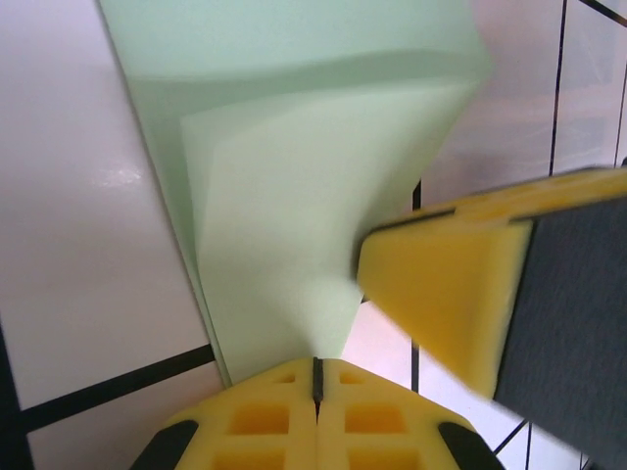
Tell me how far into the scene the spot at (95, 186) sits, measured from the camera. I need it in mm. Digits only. 61
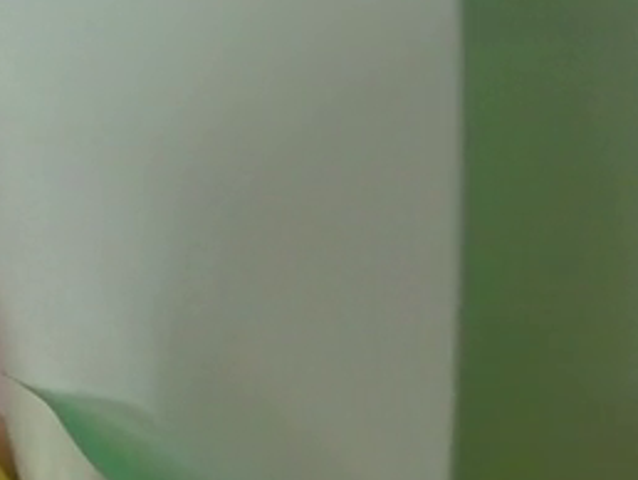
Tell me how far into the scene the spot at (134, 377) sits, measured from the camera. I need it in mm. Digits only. 105
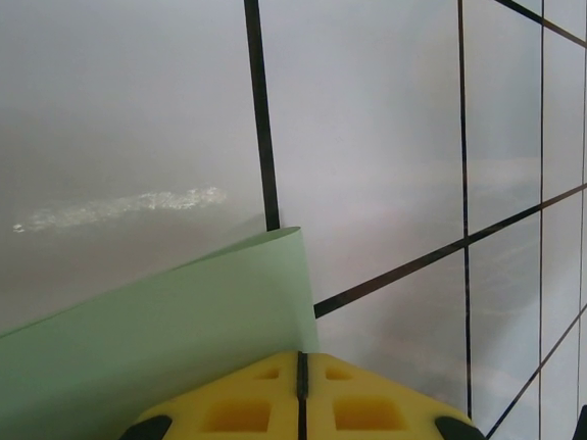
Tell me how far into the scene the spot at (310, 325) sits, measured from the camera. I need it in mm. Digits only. 99
